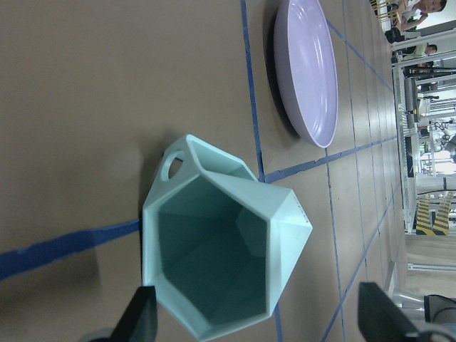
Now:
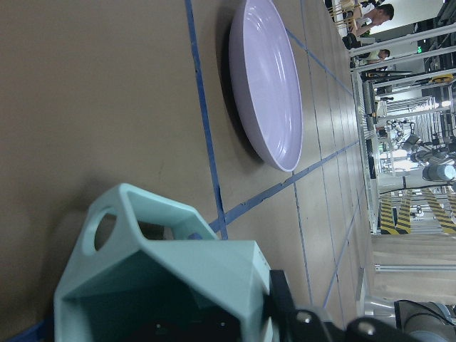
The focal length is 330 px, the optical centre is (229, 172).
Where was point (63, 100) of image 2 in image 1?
[155, 65]
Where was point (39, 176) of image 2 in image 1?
[139, 116]
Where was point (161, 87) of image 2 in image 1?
[219, 63]
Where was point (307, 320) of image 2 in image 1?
on the gripper
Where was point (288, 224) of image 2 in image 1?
[320, 200]
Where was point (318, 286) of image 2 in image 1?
[346, 264]
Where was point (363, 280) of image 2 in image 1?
[392, 273]
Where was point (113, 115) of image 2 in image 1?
[186, 80]
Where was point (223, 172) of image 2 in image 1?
[264, 140]
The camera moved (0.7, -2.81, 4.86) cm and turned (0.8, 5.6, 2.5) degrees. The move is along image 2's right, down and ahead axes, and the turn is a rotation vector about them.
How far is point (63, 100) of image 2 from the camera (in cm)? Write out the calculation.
Same point in image 1: (155, 65)
Lens distortion: small
Corrected for the turn = (155, 65) rotated by (-0.8, -5.6, -2.5) degrees = (116, 71)
Shift in x = 116 − 63 = 53 px
Pixels from centre = 116 − 229 = -113 px
Depth = (focal length × move right − pixels from centre × move ahead) / shift = (330 × 0.7 − (-113) × 4.86) / 53 = (231 − (-549.18)) / 53 = 780.18 / 53 = 14.7 cm
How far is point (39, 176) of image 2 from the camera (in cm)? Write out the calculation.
Same point in image 1: (139, 116)
Lens distortion: small
Corrected for the turn = (139, 116) rotated by (-0.8, -5.6, -2.5) degrees = (101, 124)
Shift in x = 101 − 39 = 62 px
Pixels from centre = 101 − 229 = -128 px
Depth = (focal length × move right − pixels from centre × move ahead) / shift = (330 × 0.7 − (-128) × 4.86) / 62 = (231 − (-622.08)) / 62 = 853.08 / 62 = 13.8 cm
